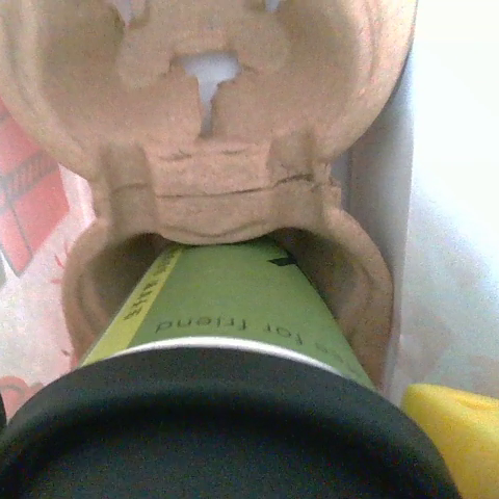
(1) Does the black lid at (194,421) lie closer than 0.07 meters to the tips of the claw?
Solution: yes
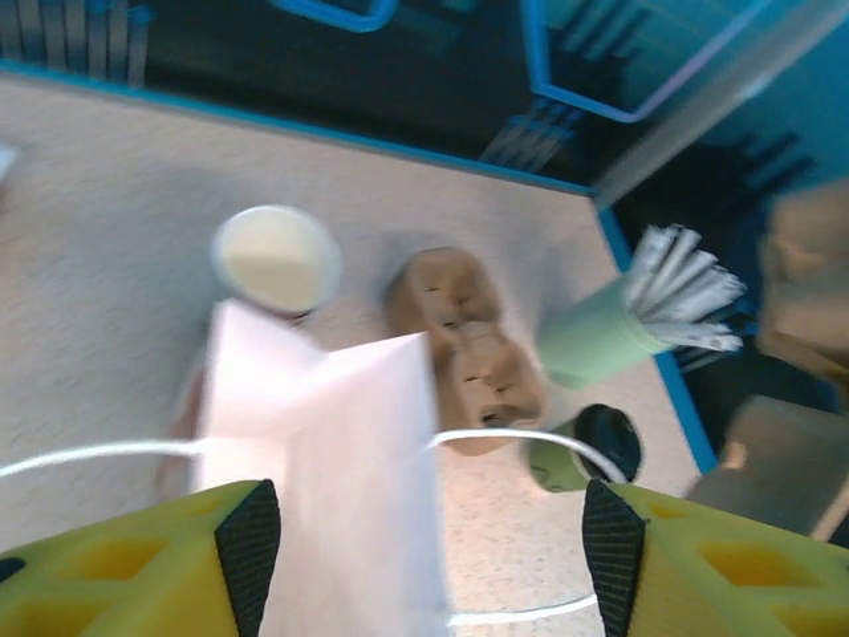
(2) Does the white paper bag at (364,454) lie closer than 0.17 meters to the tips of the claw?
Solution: no
